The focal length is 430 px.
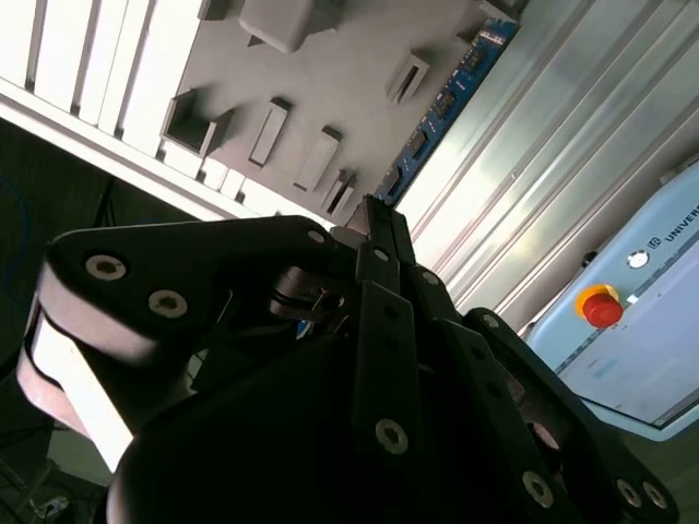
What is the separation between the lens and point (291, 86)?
341 millimetres

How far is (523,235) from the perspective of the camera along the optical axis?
0.396 metres

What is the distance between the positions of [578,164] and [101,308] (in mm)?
381

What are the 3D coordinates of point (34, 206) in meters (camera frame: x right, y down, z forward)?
(-1.003, -0.165, 1.368)

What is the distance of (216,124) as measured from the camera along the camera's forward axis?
0.330 metres

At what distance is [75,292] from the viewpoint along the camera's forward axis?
2.74 inches

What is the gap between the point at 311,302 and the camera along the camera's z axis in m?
0.114

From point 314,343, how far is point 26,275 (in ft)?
5.986

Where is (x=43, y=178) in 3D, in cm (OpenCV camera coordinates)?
(-93.6, -24.6, 131.4)

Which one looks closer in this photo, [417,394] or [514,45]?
[417,394]

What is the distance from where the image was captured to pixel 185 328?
0.073 metres

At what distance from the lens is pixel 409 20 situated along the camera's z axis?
31.1cm

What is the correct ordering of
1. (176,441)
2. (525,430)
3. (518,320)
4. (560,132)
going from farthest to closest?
(518,320)
(560,132)
(525,430)
(176,441)

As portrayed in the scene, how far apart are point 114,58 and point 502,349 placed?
37.7 centimetres

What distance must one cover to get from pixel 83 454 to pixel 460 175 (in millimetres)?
2085

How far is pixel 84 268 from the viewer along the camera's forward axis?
74mm

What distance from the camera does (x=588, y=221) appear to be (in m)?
0.383

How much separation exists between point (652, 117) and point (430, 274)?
31.3cm

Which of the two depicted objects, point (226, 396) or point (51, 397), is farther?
point (51, 397)

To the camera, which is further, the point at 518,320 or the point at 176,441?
the point at 518,320

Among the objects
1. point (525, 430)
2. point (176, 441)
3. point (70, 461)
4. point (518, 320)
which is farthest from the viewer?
point (70, 461)

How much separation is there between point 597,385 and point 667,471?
5.957ft

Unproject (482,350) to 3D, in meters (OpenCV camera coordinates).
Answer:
(0.031, 0.021, 0.100)
